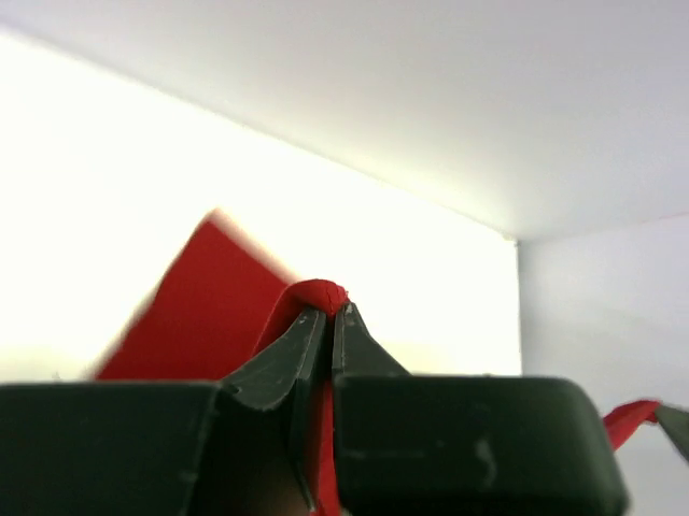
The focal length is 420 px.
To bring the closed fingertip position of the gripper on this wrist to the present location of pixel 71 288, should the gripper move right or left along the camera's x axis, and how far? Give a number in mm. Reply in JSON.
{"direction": "left", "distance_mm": 255}

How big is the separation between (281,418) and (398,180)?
0.618 meters

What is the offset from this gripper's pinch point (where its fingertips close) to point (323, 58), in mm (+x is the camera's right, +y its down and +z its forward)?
(-16, -207, 239)

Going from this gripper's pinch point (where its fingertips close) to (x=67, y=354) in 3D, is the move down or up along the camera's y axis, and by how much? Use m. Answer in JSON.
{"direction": "down", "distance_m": 0.067}

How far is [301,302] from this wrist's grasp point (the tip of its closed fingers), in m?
0.015

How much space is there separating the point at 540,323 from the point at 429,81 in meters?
0.692

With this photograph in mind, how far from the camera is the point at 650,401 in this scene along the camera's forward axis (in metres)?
0.479

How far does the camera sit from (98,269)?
410 millimetres

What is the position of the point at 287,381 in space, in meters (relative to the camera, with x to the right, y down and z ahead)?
(-0.011, 0.022, 0.079)

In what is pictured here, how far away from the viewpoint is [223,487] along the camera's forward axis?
4.6cm

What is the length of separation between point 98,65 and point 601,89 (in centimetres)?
50.0

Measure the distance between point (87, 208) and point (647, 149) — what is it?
0.666 metres

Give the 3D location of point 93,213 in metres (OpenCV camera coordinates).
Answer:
(-0.253, -0.050, 0.414)

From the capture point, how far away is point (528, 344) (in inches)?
37.05

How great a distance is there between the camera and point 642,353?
2.552 ft

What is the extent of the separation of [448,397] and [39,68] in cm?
51.5

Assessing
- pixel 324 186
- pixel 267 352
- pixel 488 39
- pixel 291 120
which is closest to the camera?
pixel 267 352

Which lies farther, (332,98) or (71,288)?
(332,98)

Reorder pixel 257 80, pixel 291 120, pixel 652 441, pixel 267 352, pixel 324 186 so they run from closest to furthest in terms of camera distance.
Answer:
pixel 267 352
pixel 257 80
pixel 291 120
pixel 324 186
pixel 652 441

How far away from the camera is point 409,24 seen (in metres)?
0.345

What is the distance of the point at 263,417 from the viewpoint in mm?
49

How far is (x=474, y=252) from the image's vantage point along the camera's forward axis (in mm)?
869

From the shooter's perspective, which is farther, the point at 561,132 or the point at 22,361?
the point at 561,132

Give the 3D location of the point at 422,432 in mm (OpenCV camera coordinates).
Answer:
(6, 13, 32)

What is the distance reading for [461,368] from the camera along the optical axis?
77.7cm

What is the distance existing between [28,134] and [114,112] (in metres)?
0.084

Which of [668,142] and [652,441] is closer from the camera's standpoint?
[668,142]
